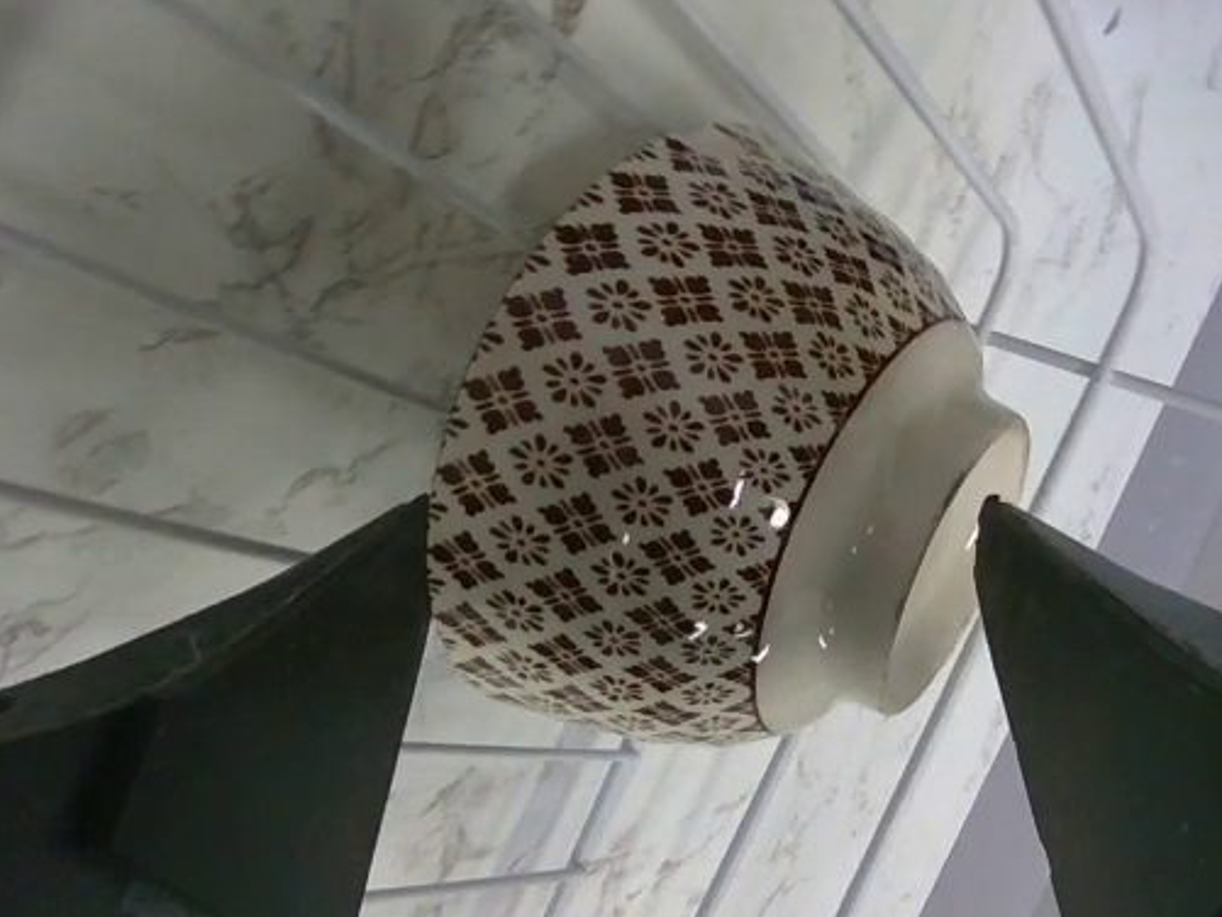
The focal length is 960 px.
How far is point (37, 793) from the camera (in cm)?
6.2
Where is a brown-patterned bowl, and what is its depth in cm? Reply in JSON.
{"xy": [645, 418], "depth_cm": 12.1}
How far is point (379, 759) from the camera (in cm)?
12.3
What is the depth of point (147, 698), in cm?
7.7
